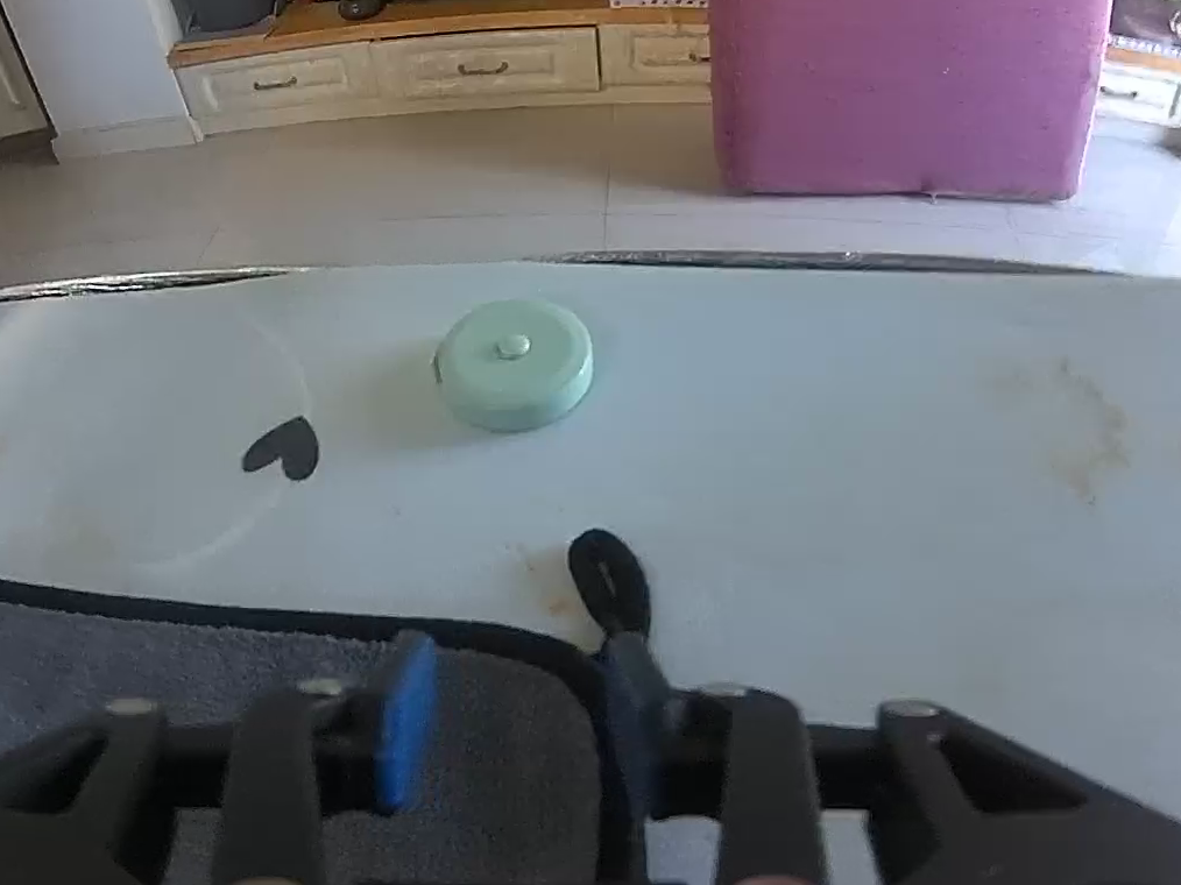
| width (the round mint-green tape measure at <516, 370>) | 5.2 centimetres |
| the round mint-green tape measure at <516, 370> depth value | 27.8 centimetres |
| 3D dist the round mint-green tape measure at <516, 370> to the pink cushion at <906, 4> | 137.2 centimetres |
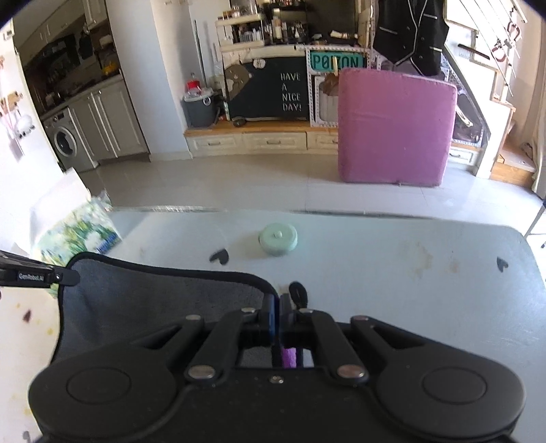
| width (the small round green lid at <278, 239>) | 5.3 centimetres |
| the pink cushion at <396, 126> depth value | 130.1 centimetres |
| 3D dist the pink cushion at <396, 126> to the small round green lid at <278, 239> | 136.8 centimetres |
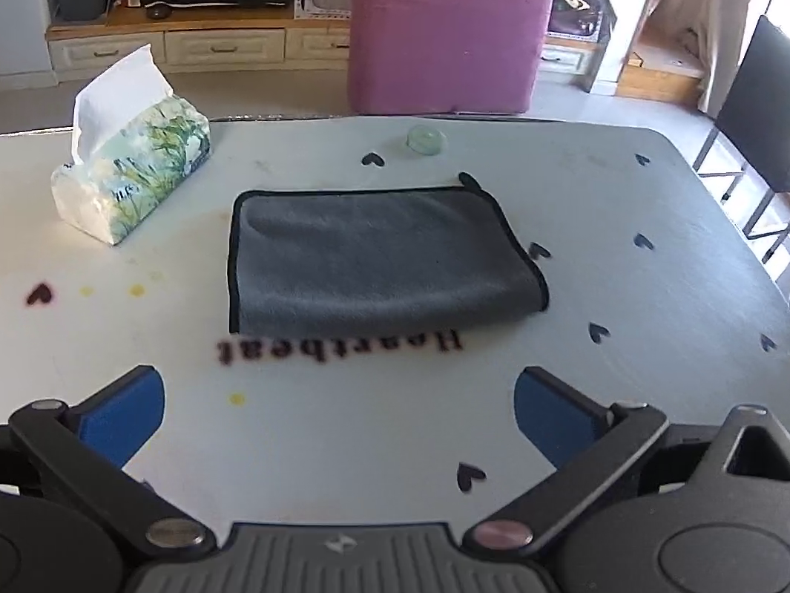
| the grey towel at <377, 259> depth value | 54.0 centimetres |
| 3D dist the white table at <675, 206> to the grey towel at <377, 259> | 45.8 centimetres |
